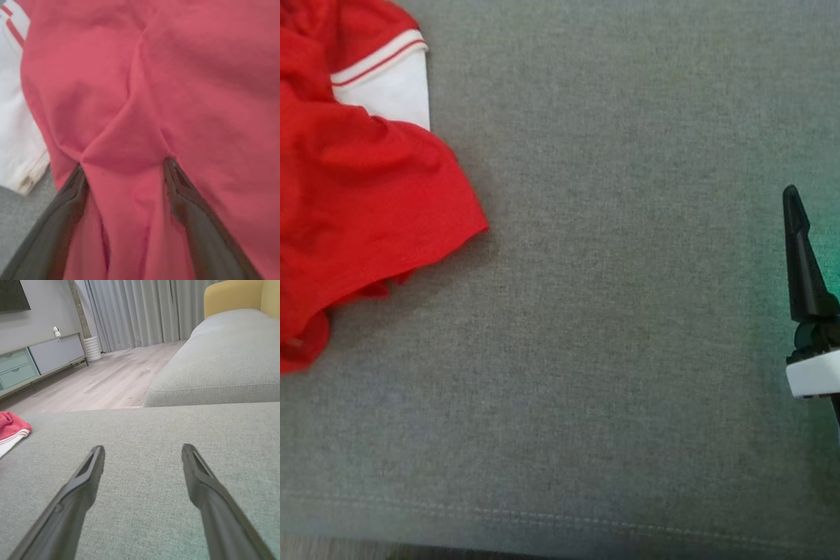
Could you estimate how far the spot at pixel x=12, y=16 is from the camera? Use cm. Tell me briefly.
Answer: About 14 cm.
Please tell me the depth of the spot at pixel x=5, y=154 as seen from the camera. Use cm. Tell me briefly.
Answer: That's 10 cm.
Compute the norm of the vector from the spot at pixel x=23, y=144 to the spot at pixel x=12, y=16. Use cm. Tell me briefly.
Answer: That's roughly 10 cm.
What's the z-distance of the spot at pixel x=68, y=137 from the camera? Use cm. Tell me briefly.
Answer: Depth: 10 cm.
